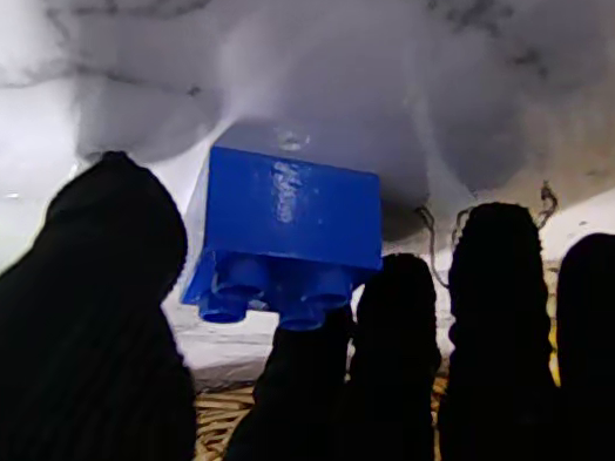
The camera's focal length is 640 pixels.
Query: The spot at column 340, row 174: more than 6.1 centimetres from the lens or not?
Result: yep
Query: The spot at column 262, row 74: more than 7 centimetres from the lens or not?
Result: yep
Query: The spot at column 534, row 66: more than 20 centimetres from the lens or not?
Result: nope
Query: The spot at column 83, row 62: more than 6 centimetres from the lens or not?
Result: yep
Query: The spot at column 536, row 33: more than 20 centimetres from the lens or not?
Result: nope
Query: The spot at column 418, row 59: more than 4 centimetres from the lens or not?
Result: yep
